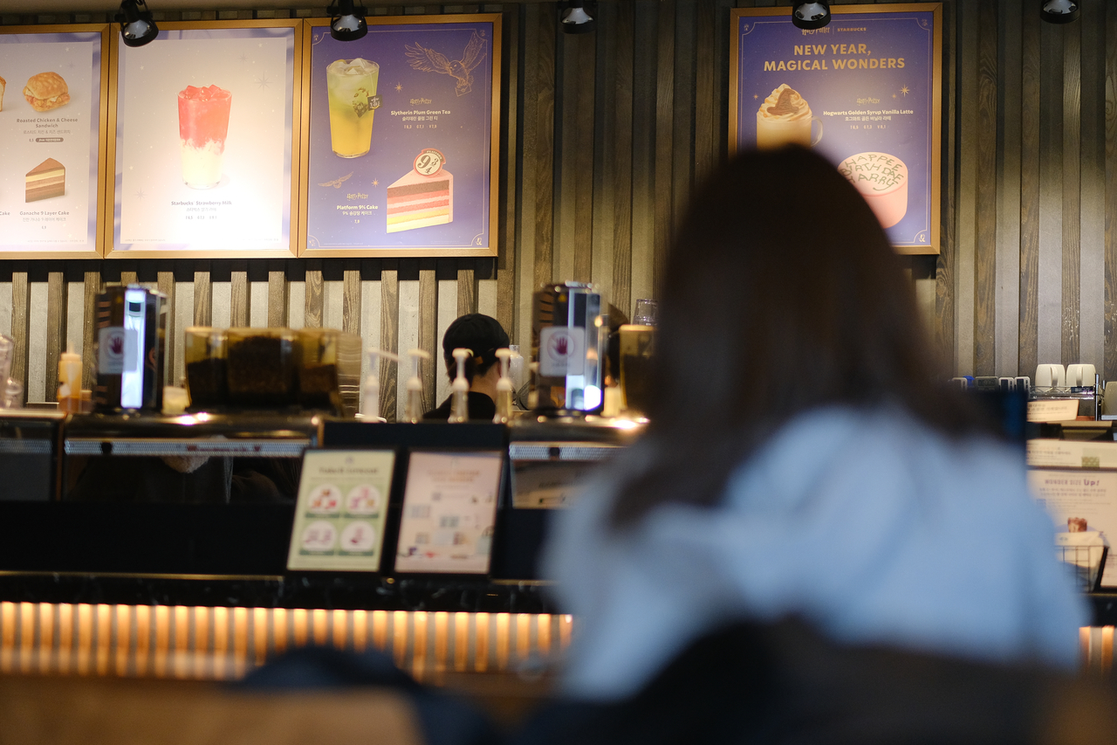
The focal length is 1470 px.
the clear pump dispenser at (461, 389) observed depth (meters): 3.87
